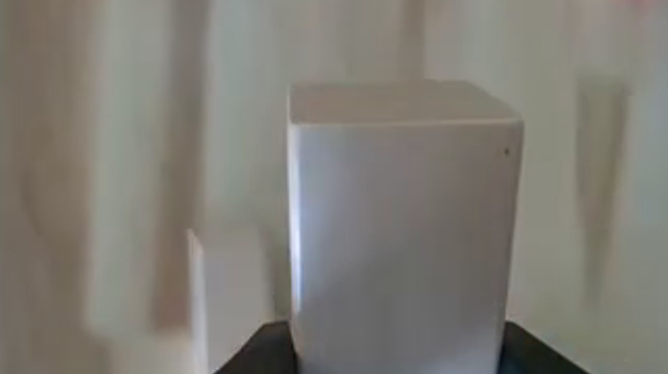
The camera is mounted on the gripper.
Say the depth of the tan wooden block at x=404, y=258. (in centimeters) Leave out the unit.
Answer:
8.6
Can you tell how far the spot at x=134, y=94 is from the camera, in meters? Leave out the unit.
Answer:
0.289
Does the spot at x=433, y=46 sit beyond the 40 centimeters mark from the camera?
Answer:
no
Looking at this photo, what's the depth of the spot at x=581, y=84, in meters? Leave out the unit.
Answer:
0.352
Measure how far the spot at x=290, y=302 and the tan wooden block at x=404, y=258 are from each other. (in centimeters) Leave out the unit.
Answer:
21.7
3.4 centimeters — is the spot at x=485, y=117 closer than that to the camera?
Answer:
no
